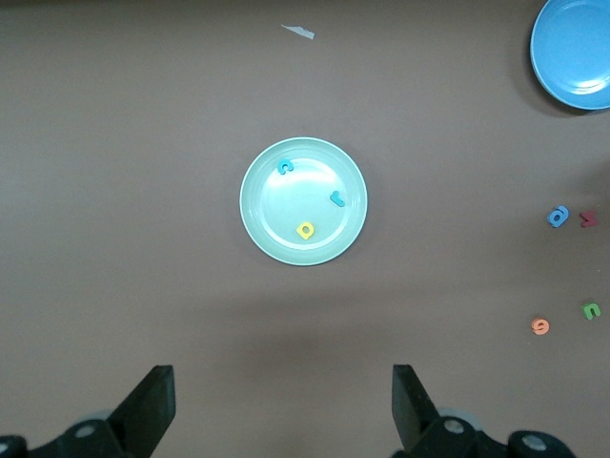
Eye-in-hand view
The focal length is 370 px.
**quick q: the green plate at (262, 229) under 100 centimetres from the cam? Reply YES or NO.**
YES

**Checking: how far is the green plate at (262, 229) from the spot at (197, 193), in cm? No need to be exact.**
12 centimetres

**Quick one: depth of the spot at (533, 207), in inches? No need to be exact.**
24 inches

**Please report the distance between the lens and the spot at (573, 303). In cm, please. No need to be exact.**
61 centimetres

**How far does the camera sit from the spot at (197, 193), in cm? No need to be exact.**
59 centimetres

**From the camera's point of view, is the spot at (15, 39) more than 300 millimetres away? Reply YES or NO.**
YES

